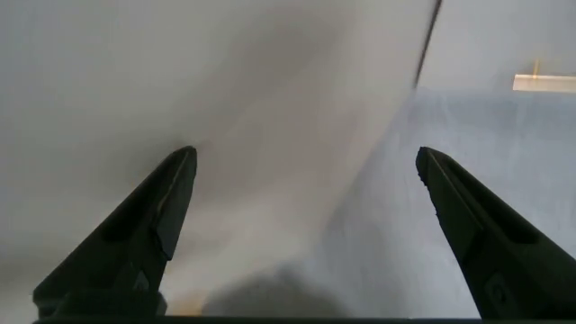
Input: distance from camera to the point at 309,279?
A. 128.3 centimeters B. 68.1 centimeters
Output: B. 68.1 centimeters
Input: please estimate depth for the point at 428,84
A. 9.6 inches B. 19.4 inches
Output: B. 19.4 inches
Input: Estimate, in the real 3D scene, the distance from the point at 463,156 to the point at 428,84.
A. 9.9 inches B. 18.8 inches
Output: A. 9.9 inches
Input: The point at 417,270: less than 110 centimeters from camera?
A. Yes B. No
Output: A. Yes
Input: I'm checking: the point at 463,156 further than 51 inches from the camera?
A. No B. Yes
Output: A. No
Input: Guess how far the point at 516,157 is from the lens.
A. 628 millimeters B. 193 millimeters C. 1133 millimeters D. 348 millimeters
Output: A. 628 millimeters
